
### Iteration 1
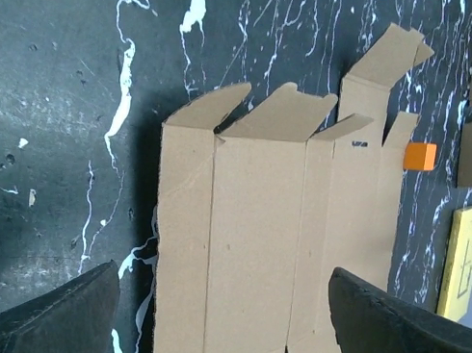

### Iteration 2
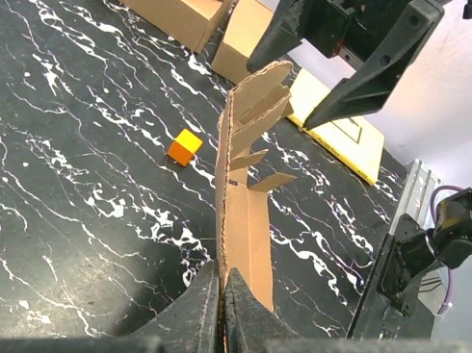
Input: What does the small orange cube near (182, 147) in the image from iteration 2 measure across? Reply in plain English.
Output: The true width of the small orange cube near (182, 147) in the image from iteration 2 is 1.2 in.
